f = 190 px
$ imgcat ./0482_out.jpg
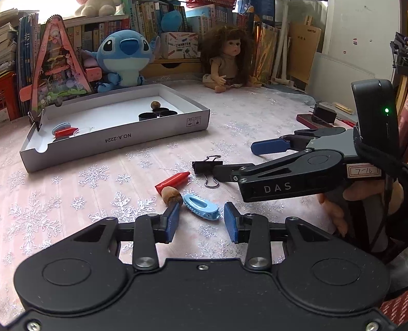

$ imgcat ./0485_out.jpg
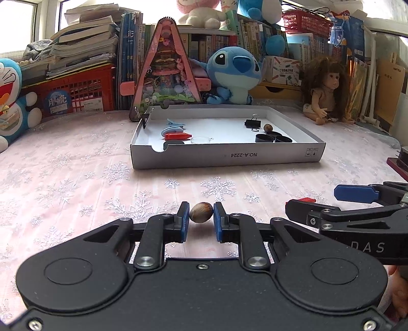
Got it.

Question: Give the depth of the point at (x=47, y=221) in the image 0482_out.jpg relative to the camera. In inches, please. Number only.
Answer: 5

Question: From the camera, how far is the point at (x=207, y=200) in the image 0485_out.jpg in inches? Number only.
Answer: 8

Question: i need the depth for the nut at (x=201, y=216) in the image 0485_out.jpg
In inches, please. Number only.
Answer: 6

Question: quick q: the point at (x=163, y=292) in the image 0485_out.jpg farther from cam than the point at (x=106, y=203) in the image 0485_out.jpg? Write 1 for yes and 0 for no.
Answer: 0

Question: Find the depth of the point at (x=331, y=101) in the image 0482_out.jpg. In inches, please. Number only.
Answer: 26

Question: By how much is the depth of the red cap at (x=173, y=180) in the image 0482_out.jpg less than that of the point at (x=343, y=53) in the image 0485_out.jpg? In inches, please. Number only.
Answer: 14

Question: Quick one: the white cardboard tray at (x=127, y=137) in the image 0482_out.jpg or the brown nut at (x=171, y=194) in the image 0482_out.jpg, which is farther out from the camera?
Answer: white cardboard tray

